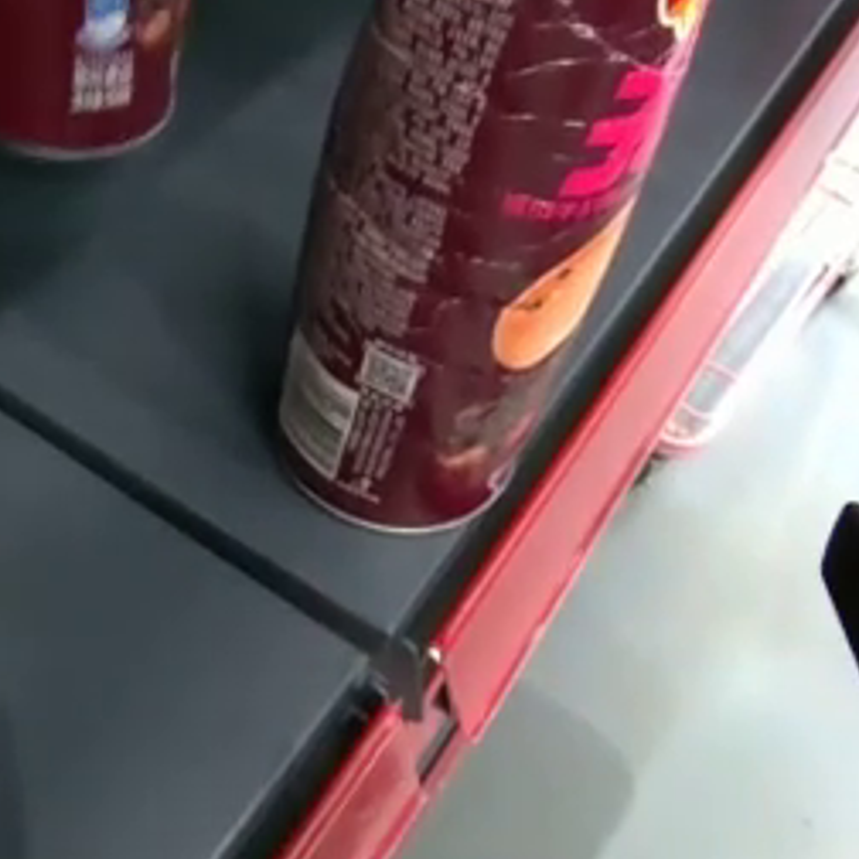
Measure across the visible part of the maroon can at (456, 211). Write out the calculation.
True size ~ 5.8 cm
Edges: (324, 163), (609, 267)
Size in the image = sqrt((609 - 324)**2 + (267 - 163)**2) = 303 px
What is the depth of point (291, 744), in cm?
25.5
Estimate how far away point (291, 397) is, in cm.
27.1
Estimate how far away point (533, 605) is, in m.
0.32
